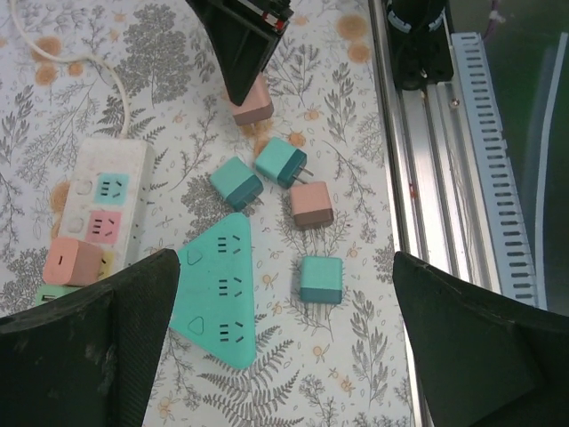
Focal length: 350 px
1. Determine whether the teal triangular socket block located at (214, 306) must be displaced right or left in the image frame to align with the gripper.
right
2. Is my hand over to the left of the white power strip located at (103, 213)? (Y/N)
N
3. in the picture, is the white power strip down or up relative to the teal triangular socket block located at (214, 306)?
up
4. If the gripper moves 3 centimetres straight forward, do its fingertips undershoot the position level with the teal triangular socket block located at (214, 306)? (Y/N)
Y
